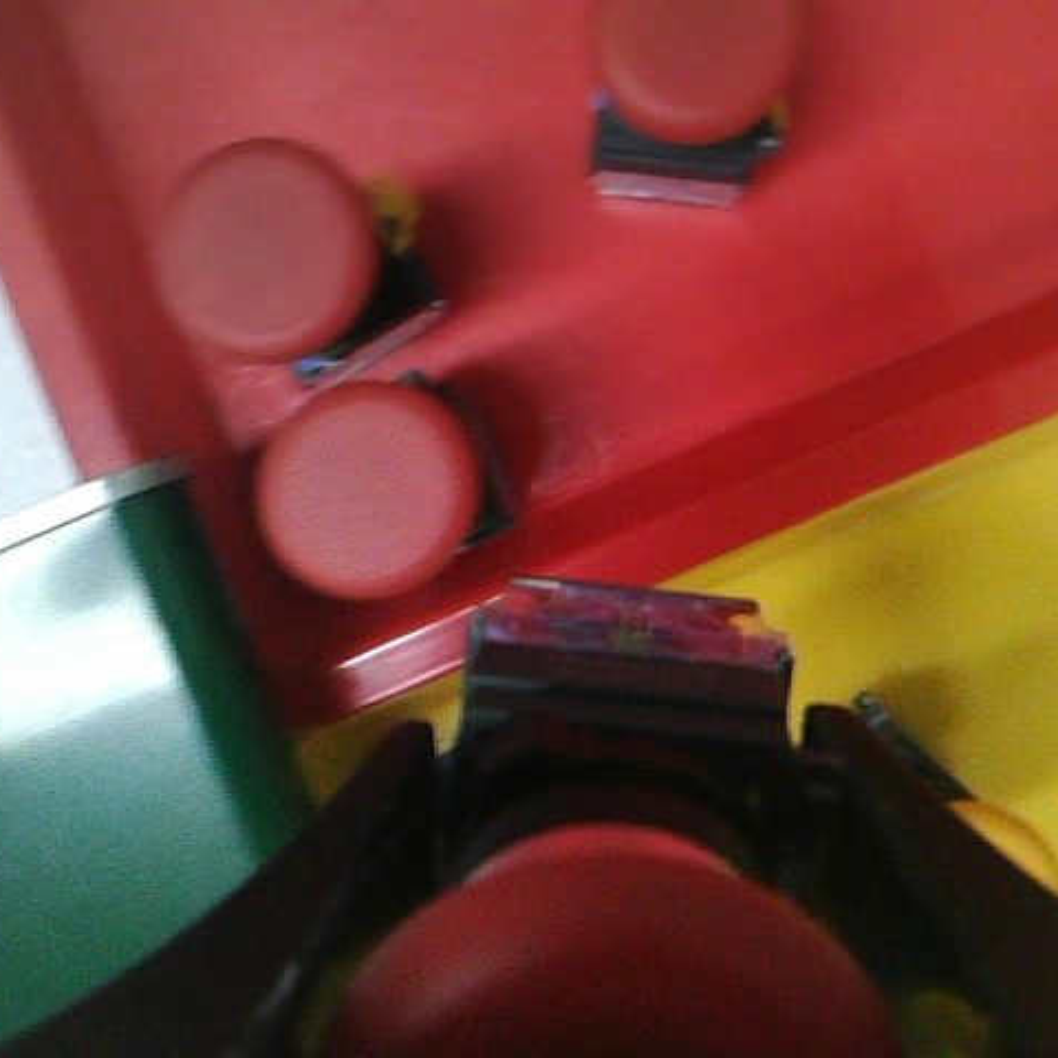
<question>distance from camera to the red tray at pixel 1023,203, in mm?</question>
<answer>Approximately 264 mm.</answer>
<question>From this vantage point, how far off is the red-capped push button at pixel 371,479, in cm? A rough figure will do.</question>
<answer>Approximately 19 cm.</answer>
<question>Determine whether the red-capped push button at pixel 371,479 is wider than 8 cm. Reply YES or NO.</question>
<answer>NO.</answer>
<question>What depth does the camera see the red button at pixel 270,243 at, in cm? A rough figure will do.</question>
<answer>Approximately 19 cm.</answer>
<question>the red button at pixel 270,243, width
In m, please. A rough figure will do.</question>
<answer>Approximately 0.04 m.</answer>
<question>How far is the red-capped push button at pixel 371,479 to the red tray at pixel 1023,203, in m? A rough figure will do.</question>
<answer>Approximately 0.17 m.</answer>
